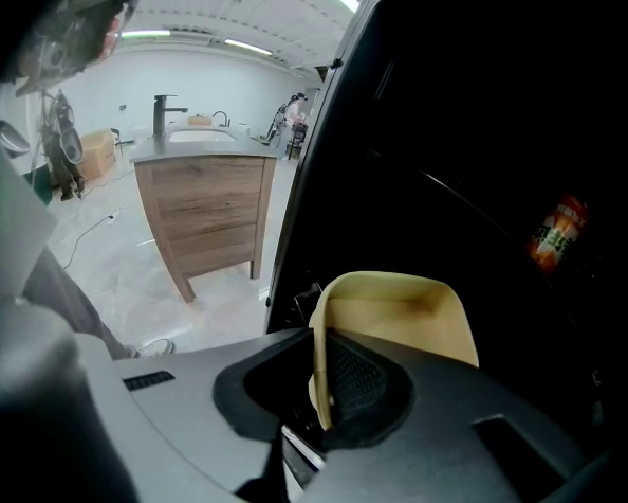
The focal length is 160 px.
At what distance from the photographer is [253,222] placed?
718 millimetres

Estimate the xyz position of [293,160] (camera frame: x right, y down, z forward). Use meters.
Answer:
(-0.561, -2.400, 3.870)

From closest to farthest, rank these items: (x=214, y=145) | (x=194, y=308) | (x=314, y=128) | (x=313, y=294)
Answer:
(x=314, y=128)
(x=313, y=294)
(x=214, y=145)
(x=194, y=308)

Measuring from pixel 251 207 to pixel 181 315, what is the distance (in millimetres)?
721

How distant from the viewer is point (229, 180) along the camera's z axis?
0.51 meters

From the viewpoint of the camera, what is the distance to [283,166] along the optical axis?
3.20 metres

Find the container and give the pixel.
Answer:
(407, 315)

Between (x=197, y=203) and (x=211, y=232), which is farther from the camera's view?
(x=211, y=232)

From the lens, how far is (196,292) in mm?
838

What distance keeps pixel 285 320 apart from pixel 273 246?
1.03 meters

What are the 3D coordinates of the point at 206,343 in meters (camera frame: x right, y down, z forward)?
(-0.559, 0.474, 0.676)

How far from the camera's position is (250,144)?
55.2cm

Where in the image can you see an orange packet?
[555, 235]

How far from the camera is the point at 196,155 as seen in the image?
376 mm

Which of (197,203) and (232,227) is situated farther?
(232,227)

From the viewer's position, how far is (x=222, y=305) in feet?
2.81

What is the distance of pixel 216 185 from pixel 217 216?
13.3cm

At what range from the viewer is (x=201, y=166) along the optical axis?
0.41 meters

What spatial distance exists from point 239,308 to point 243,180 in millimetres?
716
